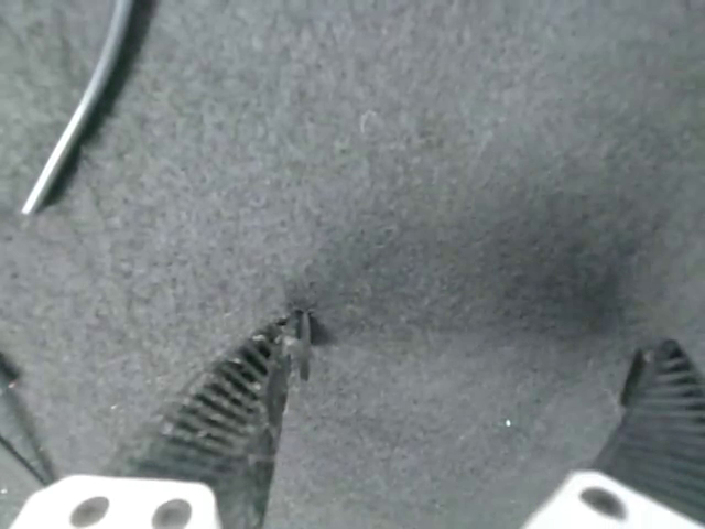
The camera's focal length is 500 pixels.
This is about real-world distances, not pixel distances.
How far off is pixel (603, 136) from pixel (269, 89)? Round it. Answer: I'd say 6 cm.
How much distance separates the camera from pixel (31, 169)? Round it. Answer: It's roughly 10 cm from the lens.
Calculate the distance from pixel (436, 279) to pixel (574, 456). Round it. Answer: ~7 cm
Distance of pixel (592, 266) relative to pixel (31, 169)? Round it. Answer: 12 cm or so.
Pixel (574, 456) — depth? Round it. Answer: Maybe 13 cm.
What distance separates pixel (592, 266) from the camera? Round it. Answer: Estimated at 11 cm.
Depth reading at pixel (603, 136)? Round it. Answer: Depth: 9 cm.
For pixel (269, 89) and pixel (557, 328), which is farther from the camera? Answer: Probably pixel (557, 328).
